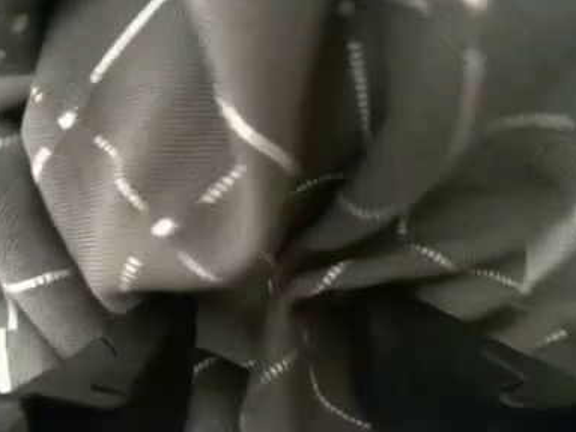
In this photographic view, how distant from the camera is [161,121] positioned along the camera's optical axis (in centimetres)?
7.4

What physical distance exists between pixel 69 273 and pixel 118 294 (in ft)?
0.049

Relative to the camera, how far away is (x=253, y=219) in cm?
7.6

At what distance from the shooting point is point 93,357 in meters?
0.064

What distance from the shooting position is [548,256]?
0.090 metres

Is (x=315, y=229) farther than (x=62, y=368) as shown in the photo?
Yes

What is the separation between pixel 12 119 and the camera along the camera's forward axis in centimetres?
9.4

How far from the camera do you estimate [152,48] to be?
0.074m

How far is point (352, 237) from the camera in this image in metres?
0.085

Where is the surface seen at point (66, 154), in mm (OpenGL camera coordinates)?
(-38, 11, -79)

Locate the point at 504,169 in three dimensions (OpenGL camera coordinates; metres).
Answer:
(0.036, 0.008, -0.086)

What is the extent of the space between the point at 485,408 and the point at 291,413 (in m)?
0.042

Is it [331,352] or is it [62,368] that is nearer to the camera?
[62,368]

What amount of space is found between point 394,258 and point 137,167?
0.153 feet

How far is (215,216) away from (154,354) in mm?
23

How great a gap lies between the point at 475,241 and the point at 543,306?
0.026 meters

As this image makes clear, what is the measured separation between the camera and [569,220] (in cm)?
8.9

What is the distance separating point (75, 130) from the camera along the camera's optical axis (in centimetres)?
7.8

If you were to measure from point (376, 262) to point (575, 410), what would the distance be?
4.2cm

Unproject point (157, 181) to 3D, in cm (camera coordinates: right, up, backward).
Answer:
(-2.1, 0.6, -7.7)
